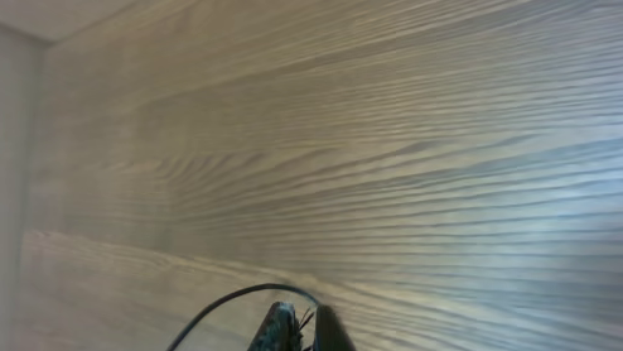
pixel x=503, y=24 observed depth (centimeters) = 30.3
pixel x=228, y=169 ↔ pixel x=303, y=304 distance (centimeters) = 17.5
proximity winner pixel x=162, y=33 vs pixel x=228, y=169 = pixel x=228, y=169
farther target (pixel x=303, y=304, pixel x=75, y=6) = pixel x=75, y=6
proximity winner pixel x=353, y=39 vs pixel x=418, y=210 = pixel x=418, y=210
